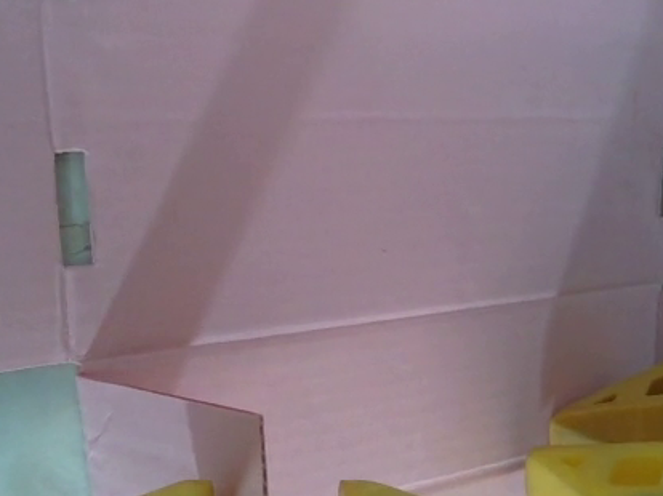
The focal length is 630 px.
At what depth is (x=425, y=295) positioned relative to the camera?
0.143 meters

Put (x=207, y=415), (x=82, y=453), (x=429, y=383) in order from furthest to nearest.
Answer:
1. (x=429, y=383)
2. (x=82, y=453)
3. (x=207, y=415)

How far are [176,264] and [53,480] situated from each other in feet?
0.153

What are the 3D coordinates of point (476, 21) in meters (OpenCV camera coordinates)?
(0.031, -0.049, 0.142)

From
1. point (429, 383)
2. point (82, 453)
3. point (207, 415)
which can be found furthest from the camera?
point (429, 383)

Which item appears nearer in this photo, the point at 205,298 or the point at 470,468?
the point at 205,298

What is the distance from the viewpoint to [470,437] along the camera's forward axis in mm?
153

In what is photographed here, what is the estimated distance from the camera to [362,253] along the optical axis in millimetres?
135

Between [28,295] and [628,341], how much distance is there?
149mm

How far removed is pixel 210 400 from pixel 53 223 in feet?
0.150

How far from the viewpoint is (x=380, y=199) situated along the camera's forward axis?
13.6 centimetres

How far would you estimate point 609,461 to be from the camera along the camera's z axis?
13.3 cm

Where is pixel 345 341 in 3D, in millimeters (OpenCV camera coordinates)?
(3, 20, 135)

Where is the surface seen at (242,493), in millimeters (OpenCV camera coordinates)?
(-13, 35, 87)

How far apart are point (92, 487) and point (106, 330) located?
1.21 inches

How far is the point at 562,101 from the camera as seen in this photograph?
0.155m

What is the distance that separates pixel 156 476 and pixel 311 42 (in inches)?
3.38

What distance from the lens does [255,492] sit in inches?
3.38

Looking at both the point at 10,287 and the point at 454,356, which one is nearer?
the point at 10,287

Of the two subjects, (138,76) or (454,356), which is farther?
(454,356)

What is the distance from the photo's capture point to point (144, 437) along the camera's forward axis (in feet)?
0.338

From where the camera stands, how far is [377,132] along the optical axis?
0.134m

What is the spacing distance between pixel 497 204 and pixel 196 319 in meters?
0.074
